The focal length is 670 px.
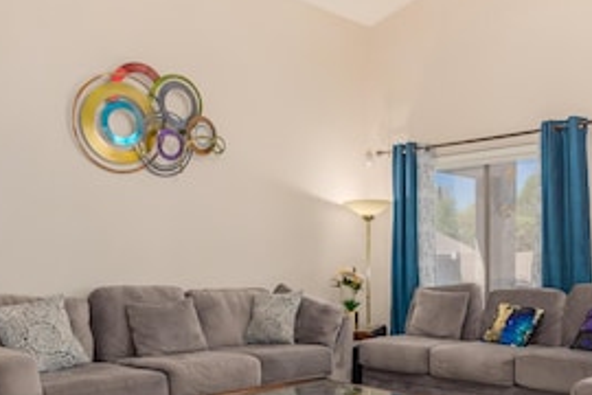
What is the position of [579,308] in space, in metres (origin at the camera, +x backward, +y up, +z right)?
(-4.36, -0.75, 1.94)

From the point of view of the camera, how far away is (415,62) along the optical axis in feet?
20.9

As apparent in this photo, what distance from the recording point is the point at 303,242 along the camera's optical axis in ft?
19.8

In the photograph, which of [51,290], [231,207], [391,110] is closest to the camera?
[51,290]

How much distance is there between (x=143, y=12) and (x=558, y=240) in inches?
139

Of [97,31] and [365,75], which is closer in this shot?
[97,31]

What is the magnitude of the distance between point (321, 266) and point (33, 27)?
303 centimetres

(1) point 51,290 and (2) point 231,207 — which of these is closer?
(1) point 51,290

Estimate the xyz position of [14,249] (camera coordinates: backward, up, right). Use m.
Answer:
(-4.34, -0.34, -1.74)

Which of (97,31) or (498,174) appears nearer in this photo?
(97,31)

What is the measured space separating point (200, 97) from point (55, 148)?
1.25m

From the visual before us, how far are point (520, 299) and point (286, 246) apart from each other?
209 cm

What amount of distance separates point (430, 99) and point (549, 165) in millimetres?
1470

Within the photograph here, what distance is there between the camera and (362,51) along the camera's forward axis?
681 cm

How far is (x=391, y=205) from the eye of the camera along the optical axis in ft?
20.7

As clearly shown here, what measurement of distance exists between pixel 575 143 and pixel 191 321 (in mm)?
3110

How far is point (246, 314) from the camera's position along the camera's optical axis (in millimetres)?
4987

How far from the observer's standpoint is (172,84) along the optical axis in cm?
520

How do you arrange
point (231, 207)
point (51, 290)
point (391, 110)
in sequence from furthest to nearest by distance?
point (391, 110) > point (231, 207) > point (51, 290)

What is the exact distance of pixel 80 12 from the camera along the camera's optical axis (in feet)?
15.6

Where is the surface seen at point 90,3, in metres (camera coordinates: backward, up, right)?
(-4.82, 1.30, -1.37)

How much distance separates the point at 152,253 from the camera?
5010 millimetres

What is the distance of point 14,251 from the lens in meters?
4.34
